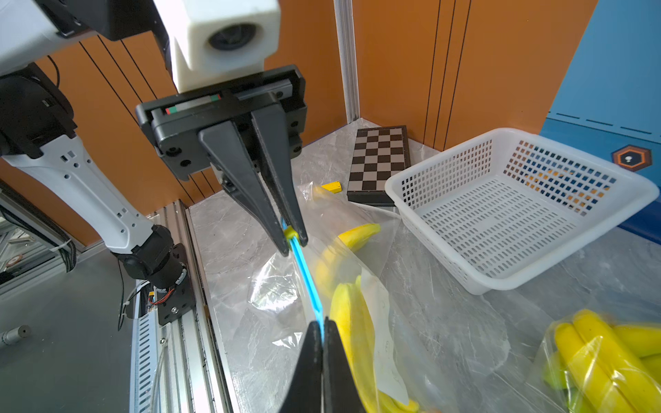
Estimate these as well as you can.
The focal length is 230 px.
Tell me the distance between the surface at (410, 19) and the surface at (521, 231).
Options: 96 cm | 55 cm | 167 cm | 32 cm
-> 55 cm
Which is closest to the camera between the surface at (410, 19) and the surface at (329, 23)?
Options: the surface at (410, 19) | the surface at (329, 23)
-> the surface at (410, 19)
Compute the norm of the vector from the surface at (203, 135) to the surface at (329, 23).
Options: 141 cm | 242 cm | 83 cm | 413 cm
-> 83 cm
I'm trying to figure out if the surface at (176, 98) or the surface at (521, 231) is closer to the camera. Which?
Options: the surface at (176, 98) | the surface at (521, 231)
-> the surface at (176, 98)
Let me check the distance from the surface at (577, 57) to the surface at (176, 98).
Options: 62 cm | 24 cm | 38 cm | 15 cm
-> 62 cm
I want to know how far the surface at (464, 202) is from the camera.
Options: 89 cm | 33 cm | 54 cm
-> 54 cm
